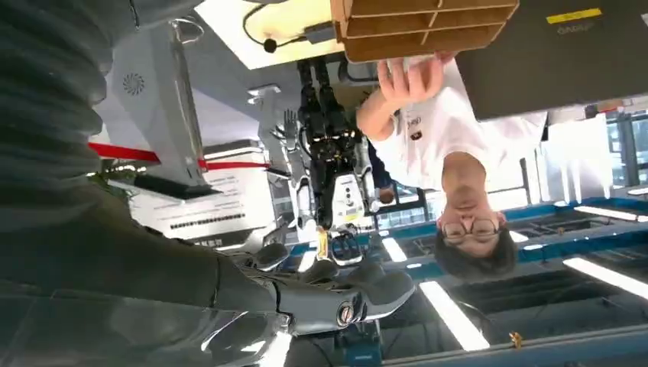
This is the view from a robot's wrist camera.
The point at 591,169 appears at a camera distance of 574.1 cm.
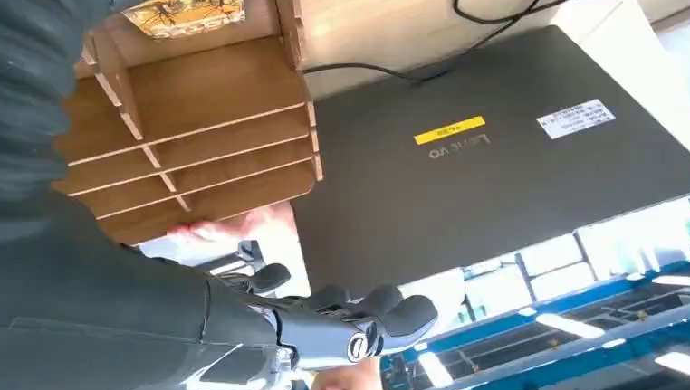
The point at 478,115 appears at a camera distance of 43.6 cm.
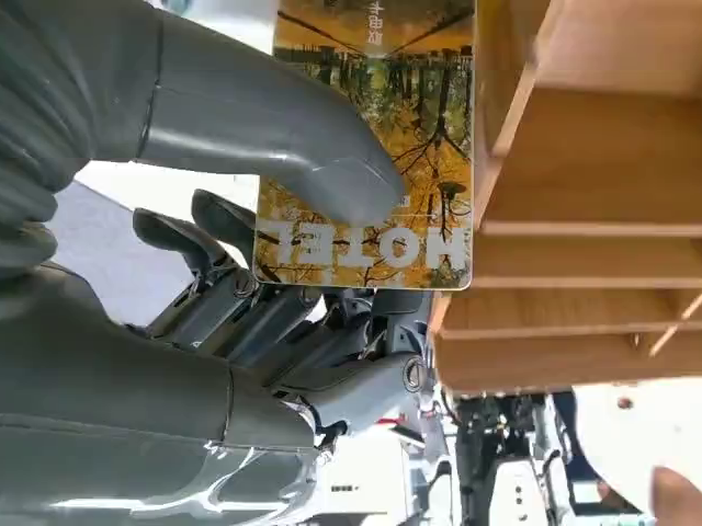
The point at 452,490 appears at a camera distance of 190.1 cm.
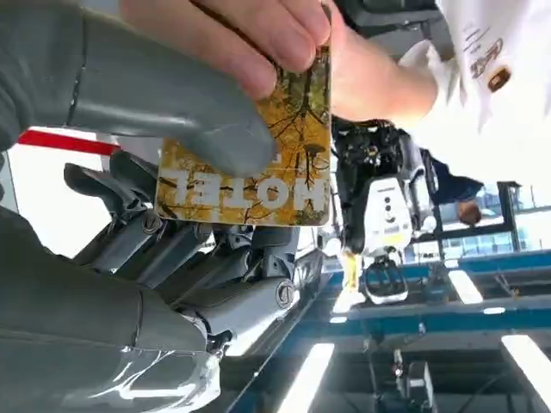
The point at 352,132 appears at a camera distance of 195.8 cm.
